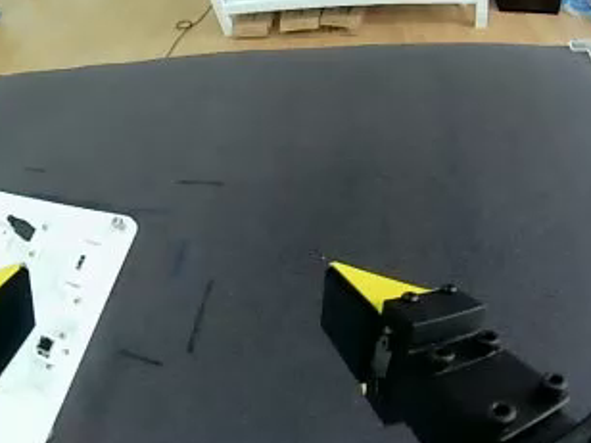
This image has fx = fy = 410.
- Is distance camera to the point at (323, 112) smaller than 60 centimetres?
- Yes.
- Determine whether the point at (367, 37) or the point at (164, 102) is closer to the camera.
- The point at (164, 102).
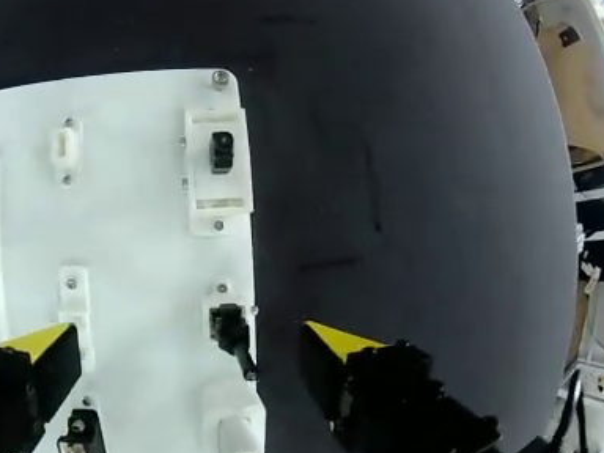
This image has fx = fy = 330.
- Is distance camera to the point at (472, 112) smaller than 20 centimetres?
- No.
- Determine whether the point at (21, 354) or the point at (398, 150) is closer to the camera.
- The point at (21, 354).
